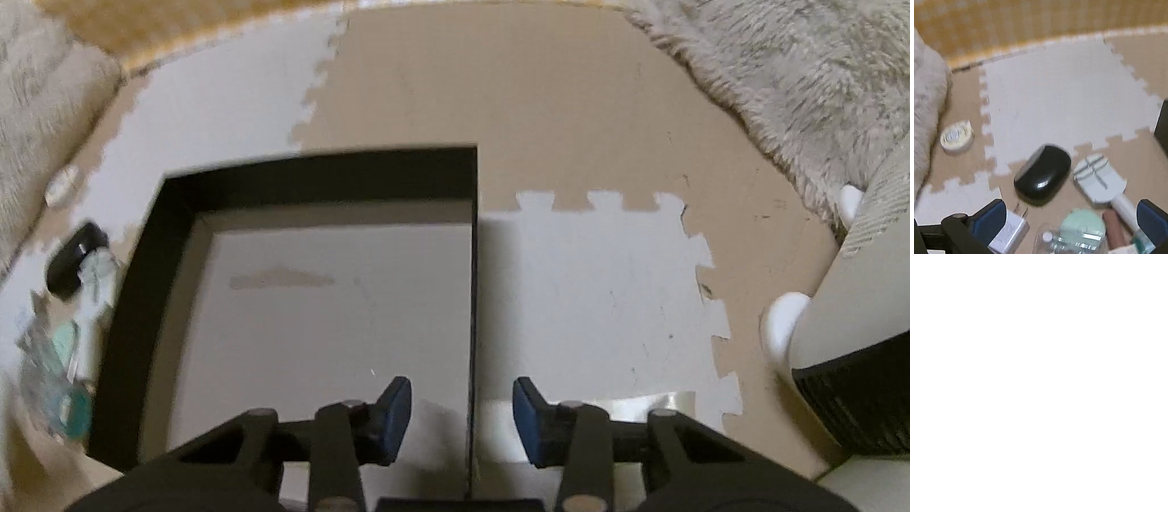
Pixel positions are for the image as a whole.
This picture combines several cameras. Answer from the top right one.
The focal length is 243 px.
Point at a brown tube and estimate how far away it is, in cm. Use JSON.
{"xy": [1115, 229], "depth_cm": 24.8}
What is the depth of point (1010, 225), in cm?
24.6
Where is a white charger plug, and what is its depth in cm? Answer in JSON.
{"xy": [1009, 232], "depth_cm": 24.0}
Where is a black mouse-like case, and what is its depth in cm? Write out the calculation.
Position in the image: (1043, 174)
Opposite edges: (1022, 200), (1065, 150)
Apparent span = sqrt((1065 - 1022)**2 + (200 - 150)**2) = 66 px
True span ~ 8.0 cm
Depth = focal length * true span / apparent span = 243 * 8.0 / 66 = 29.5 cm
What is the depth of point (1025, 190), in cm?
27.0
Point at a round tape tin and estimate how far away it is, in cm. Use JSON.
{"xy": [957, 135], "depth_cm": 33.5}
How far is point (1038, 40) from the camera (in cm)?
50.3
